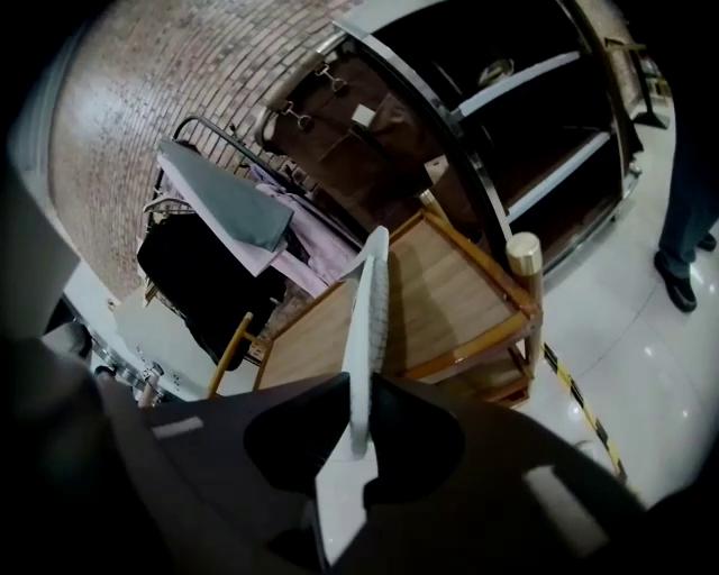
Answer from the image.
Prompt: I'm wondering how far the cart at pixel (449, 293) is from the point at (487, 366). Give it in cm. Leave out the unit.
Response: 21.9

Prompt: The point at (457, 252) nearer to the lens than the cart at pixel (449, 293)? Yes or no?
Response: No

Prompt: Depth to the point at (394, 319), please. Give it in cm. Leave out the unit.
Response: 20.0

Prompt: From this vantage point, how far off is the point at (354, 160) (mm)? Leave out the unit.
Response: 293

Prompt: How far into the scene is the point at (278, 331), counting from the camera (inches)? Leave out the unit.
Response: 21.7

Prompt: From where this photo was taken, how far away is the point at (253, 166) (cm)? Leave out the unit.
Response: 44.0

